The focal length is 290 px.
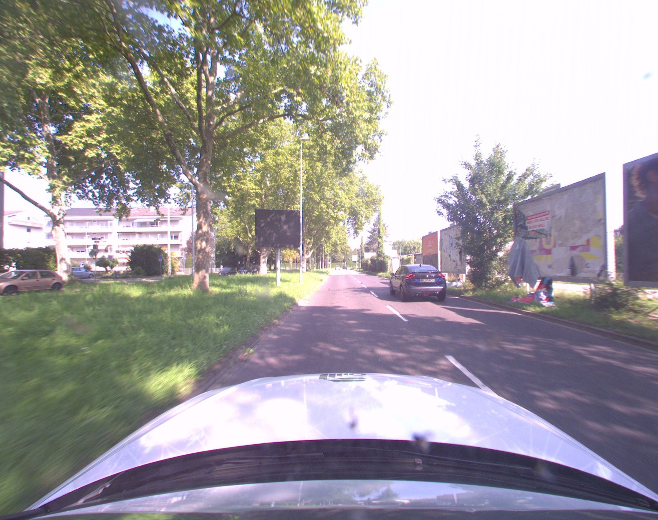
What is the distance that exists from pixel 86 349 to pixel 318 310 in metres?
6.39

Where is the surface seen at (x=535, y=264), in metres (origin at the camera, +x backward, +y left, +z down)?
(-9.49, -6.98, 0.14)

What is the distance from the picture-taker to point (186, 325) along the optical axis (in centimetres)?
547

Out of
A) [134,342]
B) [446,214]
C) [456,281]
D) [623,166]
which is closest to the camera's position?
[134,342]

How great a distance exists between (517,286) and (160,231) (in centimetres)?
6958

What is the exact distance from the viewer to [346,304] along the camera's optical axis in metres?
11.0

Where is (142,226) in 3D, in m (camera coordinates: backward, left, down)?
(-62.96, 39.66, -6.93)

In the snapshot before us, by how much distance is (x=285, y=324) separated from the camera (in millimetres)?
7414

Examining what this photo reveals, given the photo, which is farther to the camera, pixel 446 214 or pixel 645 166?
pixel 446 214

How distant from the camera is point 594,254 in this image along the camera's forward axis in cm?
723

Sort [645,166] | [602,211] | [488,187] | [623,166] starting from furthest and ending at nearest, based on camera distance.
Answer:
[488,187]
[602,211]
[623,166]
[645,166]

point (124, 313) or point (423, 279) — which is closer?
point (124, 313)

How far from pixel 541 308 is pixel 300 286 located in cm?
1090

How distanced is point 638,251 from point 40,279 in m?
27.5

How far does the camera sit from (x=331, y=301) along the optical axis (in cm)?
1204

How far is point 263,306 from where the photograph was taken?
26.8 feet

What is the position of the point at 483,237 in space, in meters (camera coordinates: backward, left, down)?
(-12.07, -6.59, -0.94)

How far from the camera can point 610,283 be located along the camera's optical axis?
6602 mm

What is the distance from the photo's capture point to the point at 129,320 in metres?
5.56

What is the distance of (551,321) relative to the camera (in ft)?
21.8

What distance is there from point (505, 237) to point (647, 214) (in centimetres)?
565

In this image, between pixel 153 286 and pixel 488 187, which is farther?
pixel 153 286

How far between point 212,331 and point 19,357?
2.31 m
